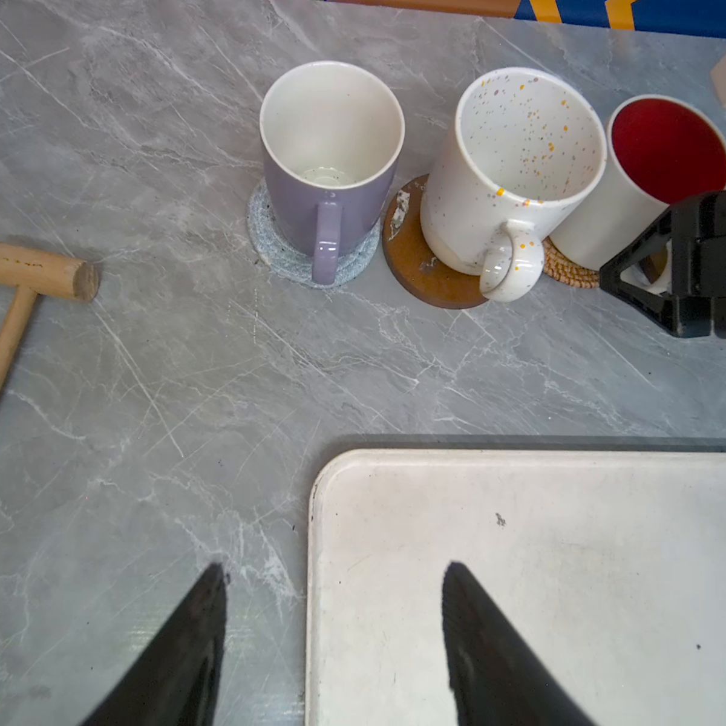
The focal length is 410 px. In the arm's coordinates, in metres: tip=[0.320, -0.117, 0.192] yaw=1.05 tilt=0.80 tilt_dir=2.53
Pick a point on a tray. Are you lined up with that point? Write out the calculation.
Tray: at (315, 503)
Where the gripper would land if lowered straight down: (312, 535)
Gap right in the picture: about 0.003 m
Gap up in the picture: about 0.018 m
Picture right, in the arm's axes = (cos(yaw), sin(yaw)) = (cos(1.05), sin(1.05)) = (0.498, 0.867)
Picture up, in the arm's axes = (-sin(yaw), cos(yaw)) = (-0.867, 0.498)
Move = gap right * picture right + gap up * picture up = 0.003 * (0.498, 0.867) + 0.018 * (-0.867, 0.498) = (-0.014, 0.012) m
New position = tip + move = (0.320, -0.117) + (-0.014, 0.012) = (0.306, -0.105) m
Length of the move = sqrt((-0.014)^2 + 0.012^2) = 0.018 m
Lined up (within 0.02 m)? 0.018 < 0.02, so yes
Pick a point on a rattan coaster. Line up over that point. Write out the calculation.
Rattan coaster: at (569, 271)
Where the gripper would land if lowered straight down: (312, 535)
Gap right in the picture: about 0.202 m
Gap up in the picture: about 0.183 m
Picture right, in the arm's axes = (cos(yaw), sin(yaw)) = (cos(1.05), sin(1.05)) = (0.498, 0.867)
Picture up, in the arm's axes = (-sin(yaw), cos(yaw)) = (-0.867, 0.498)
Move = gap right * picture right + gap up * picture up = 0.202 * (0.498, 0.867) + 0.183 * (-0.867, 0.498) = (-0.058, 0.266) m
New position = tip + move = (0.320, -0.117) + (-0.058, 0.266) = (0.262, 0.149) m
Length of the move = sqrt((-0.058)^2 + 0.266^2) = 0.272 m
Lined up before the move (within 0.02 m)? 0.272 >= 0.02, so no
